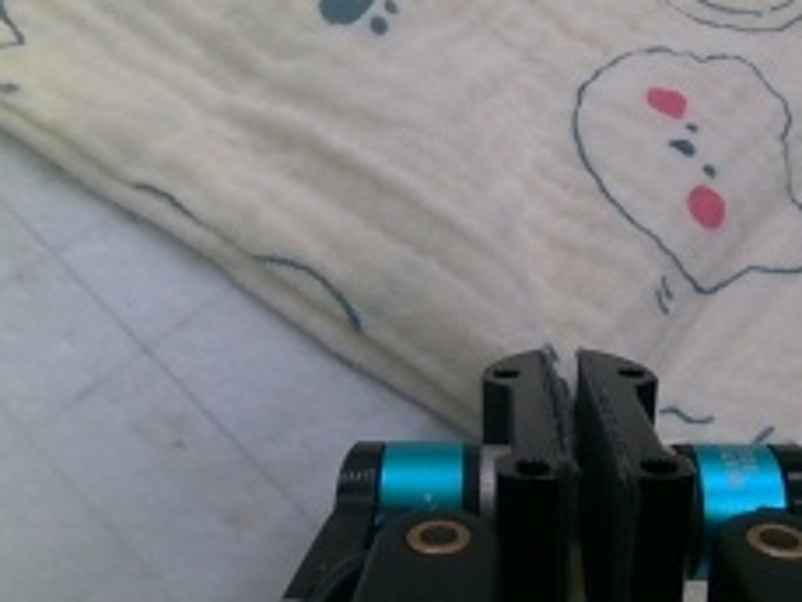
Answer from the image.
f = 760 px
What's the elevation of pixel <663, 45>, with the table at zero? approximately 0.0 centimetres
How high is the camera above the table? approximately 10.8 centimetres
